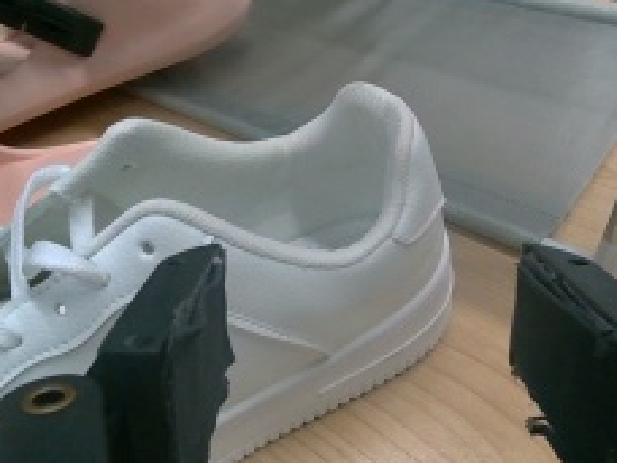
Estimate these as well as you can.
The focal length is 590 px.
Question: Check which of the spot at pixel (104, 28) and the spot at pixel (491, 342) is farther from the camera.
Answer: the spot at pixel (104, 28)

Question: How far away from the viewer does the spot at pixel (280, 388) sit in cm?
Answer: approximately 20.2 centimetres

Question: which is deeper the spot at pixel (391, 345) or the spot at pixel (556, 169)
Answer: the spot at pixel (556, 169)

